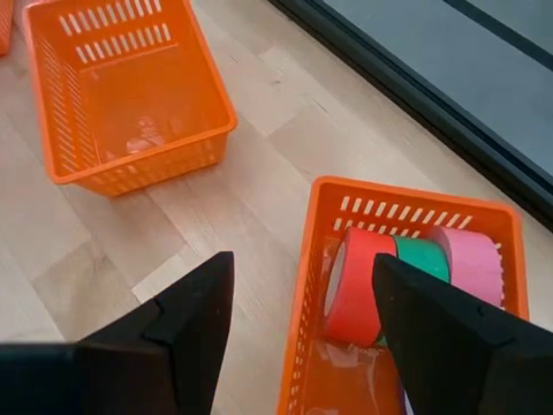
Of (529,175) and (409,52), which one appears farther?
(409,52)

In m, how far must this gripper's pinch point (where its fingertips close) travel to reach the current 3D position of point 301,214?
0.15

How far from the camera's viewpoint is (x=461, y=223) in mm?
215

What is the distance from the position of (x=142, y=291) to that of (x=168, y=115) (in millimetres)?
136

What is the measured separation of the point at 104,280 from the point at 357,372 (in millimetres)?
170

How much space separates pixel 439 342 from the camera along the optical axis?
0.07 metres

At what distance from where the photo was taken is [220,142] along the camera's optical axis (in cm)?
23.9

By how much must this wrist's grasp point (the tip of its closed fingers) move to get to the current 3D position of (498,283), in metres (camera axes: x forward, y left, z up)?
(0.074, -0.099, -0.019)

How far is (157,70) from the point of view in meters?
0.31

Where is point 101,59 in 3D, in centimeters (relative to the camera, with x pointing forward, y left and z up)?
(30.8, 14.5, 12.3)

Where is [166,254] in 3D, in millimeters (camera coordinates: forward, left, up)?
(252, 74, -31)

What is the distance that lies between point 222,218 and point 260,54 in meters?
0.15

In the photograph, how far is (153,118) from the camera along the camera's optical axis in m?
0.29

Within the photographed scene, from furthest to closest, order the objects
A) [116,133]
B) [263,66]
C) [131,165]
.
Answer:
[263,66] > [116,133] > [131,165]

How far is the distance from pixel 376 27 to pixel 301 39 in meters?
1.23

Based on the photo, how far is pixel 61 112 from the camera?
24.8 centimetres

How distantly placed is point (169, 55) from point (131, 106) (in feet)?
0.19

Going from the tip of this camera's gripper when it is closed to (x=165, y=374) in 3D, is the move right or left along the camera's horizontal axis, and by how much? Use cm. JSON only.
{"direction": "left", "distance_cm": 2.7}

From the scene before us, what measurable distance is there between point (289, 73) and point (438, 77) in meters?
1.21

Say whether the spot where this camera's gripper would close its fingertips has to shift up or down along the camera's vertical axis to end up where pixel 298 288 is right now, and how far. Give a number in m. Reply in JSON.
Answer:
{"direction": "down", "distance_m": 0.022}

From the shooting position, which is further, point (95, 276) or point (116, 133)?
point (116, 133)

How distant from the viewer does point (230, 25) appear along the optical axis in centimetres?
33.2

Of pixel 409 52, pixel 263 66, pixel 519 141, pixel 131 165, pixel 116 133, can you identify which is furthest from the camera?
pixel 409 52

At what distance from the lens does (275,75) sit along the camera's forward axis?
1.021 ft

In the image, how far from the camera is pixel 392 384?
220mm

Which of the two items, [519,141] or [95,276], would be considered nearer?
[95,276]

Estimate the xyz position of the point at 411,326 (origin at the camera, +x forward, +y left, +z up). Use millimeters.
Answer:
(83, -30, -26)
